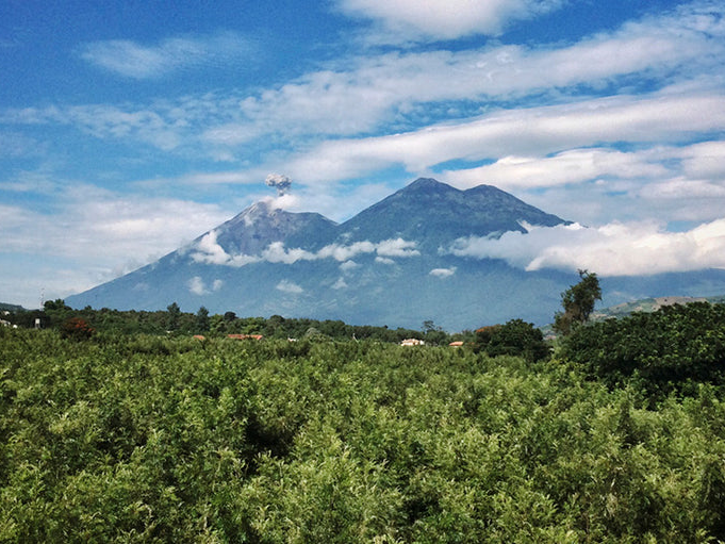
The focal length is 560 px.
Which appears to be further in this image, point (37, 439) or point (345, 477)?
point (37, 439)

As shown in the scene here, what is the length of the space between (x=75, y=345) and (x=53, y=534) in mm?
37651

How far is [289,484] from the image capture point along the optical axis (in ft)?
47.4

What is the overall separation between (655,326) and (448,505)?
35.1m

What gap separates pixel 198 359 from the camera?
3801 cm

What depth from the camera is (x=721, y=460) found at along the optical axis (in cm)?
1635

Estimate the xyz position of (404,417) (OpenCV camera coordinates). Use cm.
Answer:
(176, 611, 2333)

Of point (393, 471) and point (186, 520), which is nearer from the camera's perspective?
point (186, 520)

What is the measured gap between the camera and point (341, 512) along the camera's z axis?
12.7m

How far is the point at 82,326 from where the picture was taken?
57913 millimetres

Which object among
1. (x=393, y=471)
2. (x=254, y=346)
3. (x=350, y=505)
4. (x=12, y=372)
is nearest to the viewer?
(x=350, y=505)

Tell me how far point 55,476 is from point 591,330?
41.3 meters

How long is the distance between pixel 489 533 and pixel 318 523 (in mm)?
3959

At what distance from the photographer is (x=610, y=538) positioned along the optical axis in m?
12.6

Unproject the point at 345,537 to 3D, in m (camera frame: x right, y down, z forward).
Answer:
(-0.35, 5.70, 12.05)

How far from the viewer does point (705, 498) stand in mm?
14263

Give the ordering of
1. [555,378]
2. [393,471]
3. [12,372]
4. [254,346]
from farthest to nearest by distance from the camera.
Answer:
[254,346] → [555,378] → [12,372] → [393,471]

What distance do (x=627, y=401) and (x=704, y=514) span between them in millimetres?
11727

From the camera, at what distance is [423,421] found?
20914 millimetres

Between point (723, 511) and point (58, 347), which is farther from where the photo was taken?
point (58, 347)

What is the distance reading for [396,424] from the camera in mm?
19149

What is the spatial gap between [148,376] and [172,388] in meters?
9.53

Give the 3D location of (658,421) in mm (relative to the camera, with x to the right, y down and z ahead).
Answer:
(12777, 6449, 23613)
